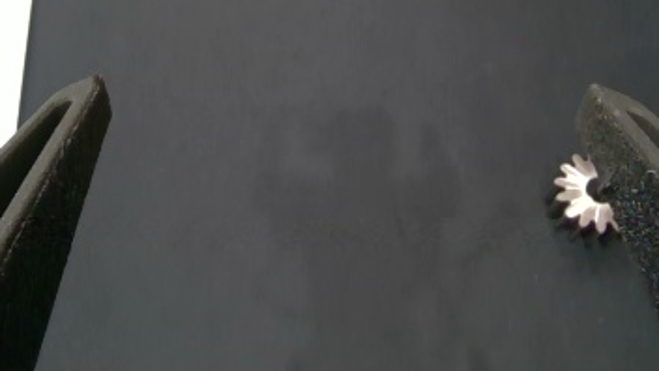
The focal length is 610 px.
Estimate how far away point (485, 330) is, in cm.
36.1
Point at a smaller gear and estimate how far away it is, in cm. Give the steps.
Pixel: (590, 212)
Opposite edges: (566, 163), (593, 229)
Apparent size = sqrt((593 - 566)**2 + (229 - 163)**2) = 71 px
Physical size ~ 4.1 cm
Depth = focal length * physical size / apparent size = 610 * 4.1 / 71 = 35.2 cm
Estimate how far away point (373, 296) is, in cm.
38.0
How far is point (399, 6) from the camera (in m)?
0.47
